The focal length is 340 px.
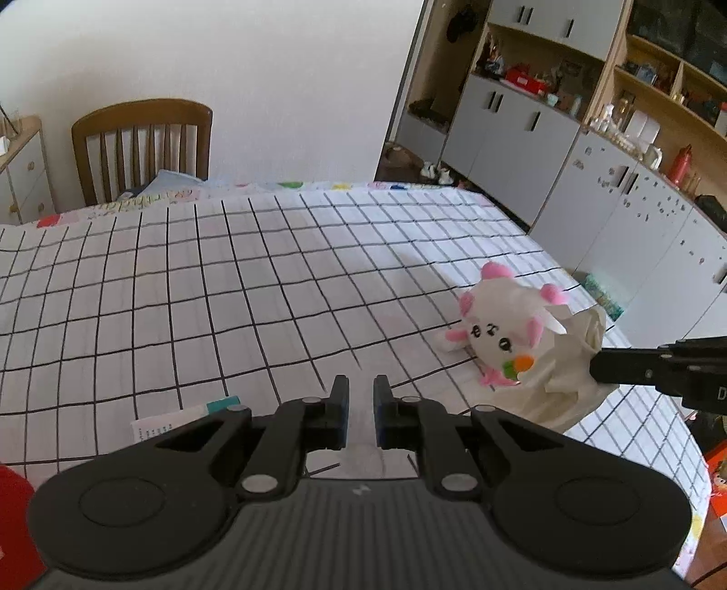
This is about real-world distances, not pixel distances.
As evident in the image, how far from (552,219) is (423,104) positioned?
63.02 inches

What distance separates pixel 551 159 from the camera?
5.740 ft

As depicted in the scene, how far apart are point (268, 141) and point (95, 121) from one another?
0.61m

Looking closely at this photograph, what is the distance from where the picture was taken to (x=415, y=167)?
8.835 ft

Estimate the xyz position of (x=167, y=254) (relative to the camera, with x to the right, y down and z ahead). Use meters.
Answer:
(-0.216, -0.055, 0.335)

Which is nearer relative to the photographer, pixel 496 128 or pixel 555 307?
pixel 555 307

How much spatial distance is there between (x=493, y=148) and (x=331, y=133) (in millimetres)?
1478

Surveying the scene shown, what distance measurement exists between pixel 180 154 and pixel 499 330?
0.97m

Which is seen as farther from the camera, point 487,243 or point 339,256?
point 487,243

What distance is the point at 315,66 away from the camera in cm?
94.2

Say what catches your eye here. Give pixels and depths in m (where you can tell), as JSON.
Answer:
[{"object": "white-and-pink plush toy", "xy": [498, 325], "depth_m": 0.290}, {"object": "teal band", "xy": [223, 404]}, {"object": "crumpled white tissue", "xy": [573, 363], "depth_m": 0.175}]

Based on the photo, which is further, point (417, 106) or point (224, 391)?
point (417, 106)

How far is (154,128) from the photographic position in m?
0.77

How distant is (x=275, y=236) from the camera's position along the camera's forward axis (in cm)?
39.8

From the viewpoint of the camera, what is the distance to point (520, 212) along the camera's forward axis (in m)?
2.07

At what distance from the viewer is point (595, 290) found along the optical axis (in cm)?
166.9

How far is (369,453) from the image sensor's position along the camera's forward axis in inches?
9.31

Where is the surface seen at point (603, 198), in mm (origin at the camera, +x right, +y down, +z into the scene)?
(1397, -602, 1526)
